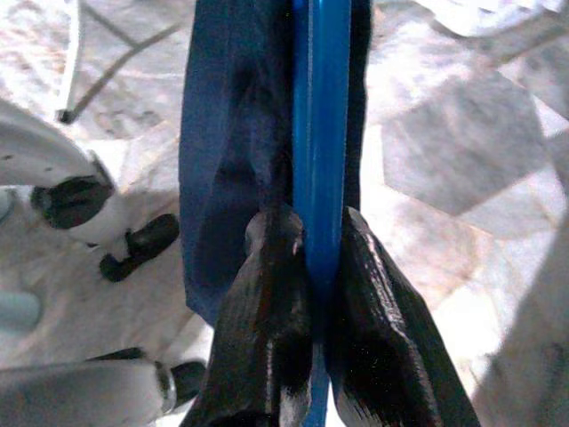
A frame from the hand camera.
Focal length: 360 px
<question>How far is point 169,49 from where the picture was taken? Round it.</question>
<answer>About 0.94 m from the camera.</answer>
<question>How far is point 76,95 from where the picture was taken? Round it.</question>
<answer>About 0.88 m from the camera.</answer>
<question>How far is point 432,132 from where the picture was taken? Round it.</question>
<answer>About 0.91 m from the camera.</answer>
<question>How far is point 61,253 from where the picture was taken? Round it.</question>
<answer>About 0.75 m from the camera.</answer>
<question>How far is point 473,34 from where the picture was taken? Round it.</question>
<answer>About 1.02 m from the camera.</answer>
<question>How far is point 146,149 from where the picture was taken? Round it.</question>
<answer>About 0.84 m from the camera.</answer>
